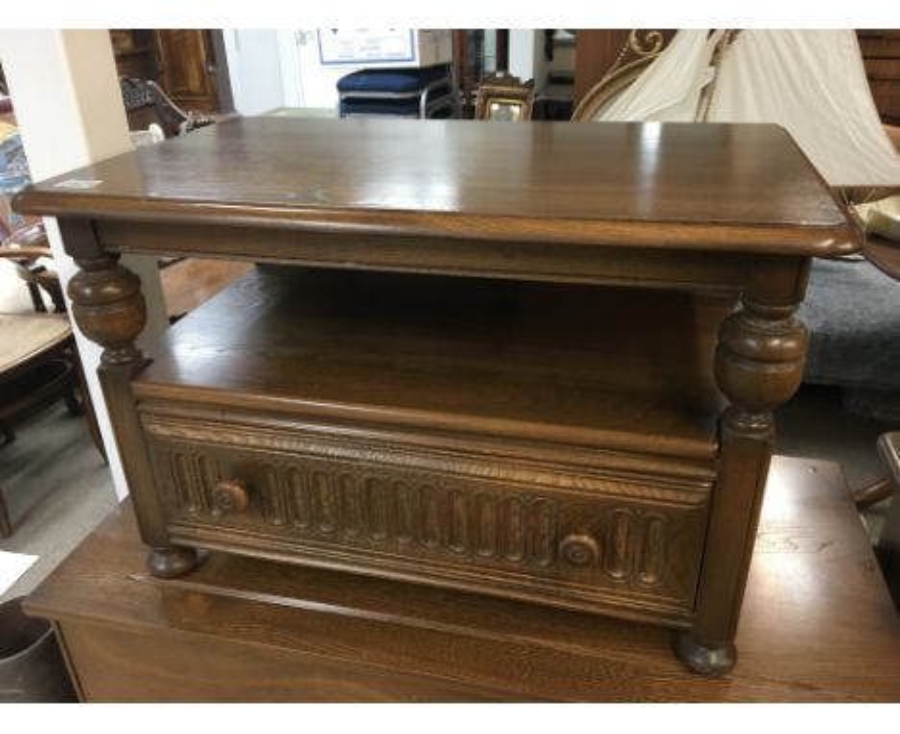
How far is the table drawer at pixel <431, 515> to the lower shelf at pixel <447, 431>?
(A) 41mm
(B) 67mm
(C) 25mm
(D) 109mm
D
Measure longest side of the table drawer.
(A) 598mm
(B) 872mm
A
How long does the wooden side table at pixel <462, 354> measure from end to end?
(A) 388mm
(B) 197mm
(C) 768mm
C
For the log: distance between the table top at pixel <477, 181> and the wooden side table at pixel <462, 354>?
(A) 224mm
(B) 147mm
A
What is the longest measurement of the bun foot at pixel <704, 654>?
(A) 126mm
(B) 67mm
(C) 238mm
B
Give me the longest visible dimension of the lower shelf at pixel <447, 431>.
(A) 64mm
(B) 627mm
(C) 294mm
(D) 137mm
B
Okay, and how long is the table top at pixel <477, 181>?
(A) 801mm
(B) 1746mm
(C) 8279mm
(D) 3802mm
A
